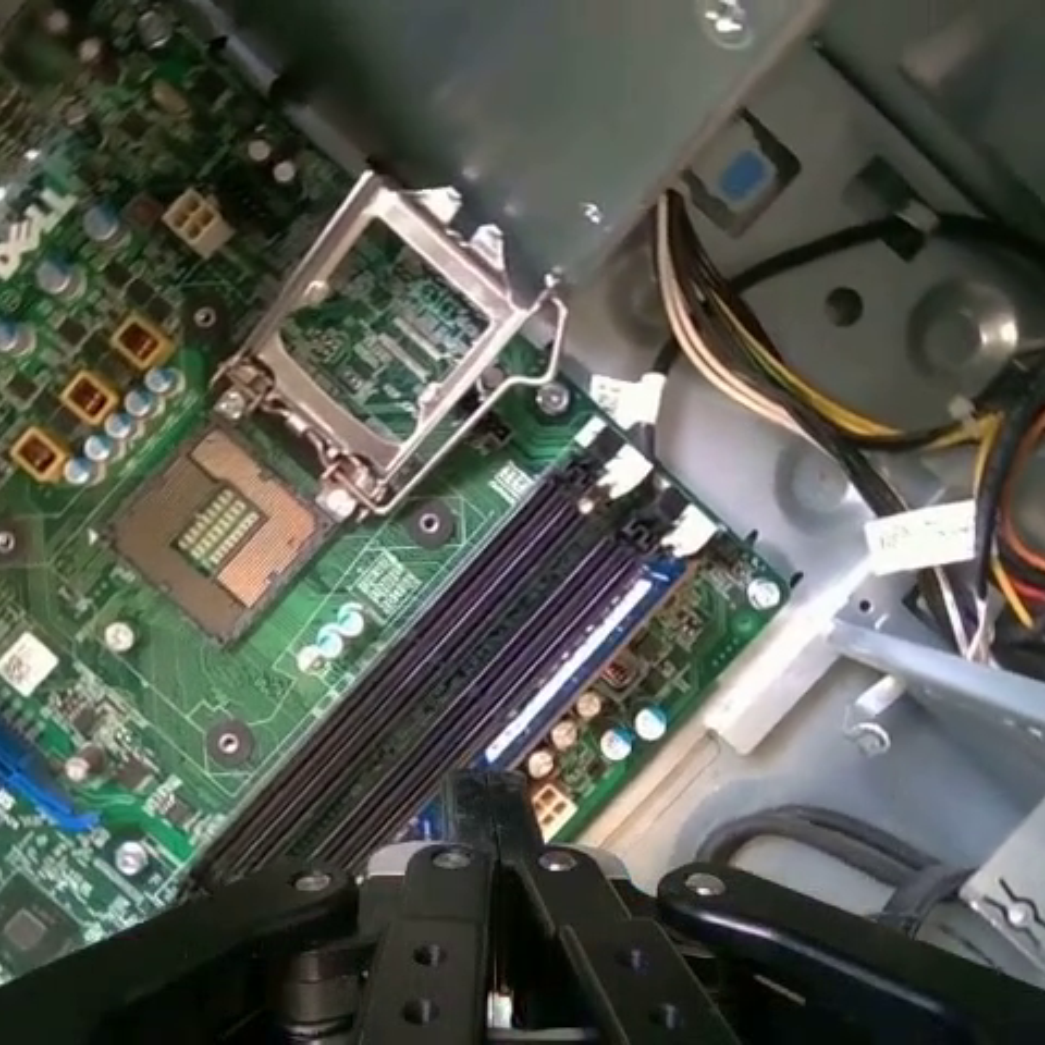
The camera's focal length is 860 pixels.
<question>Which sideways nudge to the open processor socket is the risky one with the ram nearby, right or left from the camera's view?</question>
<answer>Right.</answer>
<question>Numbering them 1 and 2 from the right in this photo, which gets number 1, the ram or the open processor socket?</question>
<answer>The ram.</answer>
